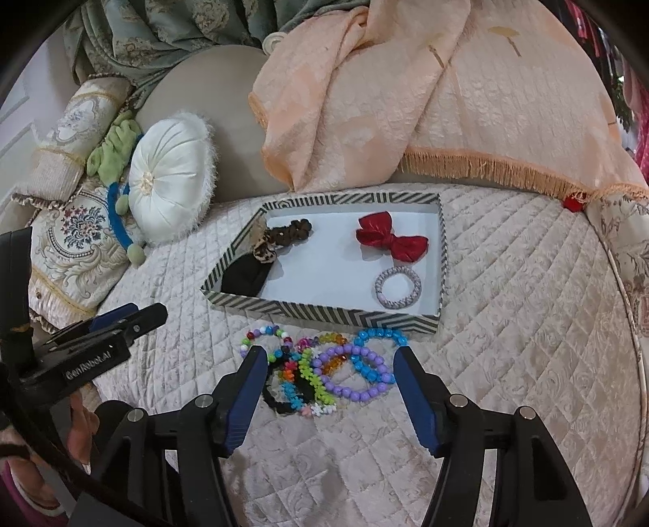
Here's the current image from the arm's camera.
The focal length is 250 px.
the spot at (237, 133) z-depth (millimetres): 525
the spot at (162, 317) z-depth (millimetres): 170
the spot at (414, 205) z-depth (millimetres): 367
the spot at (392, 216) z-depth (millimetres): 381
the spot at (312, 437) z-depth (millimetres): 201
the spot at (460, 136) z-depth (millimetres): 326
